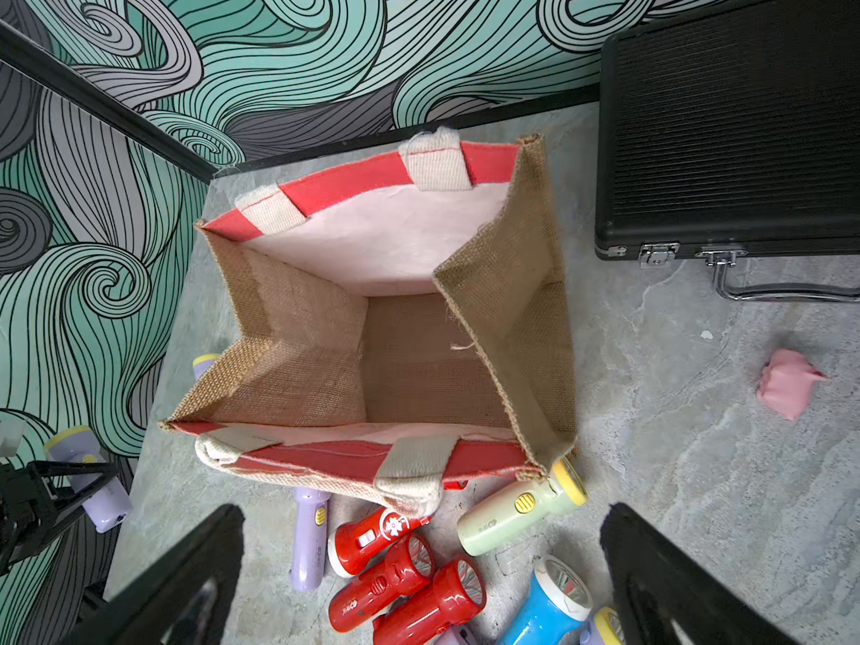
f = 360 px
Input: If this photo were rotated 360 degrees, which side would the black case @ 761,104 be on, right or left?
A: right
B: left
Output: A
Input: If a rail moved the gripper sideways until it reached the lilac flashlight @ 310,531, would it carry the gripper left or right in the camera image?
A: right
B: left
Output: B
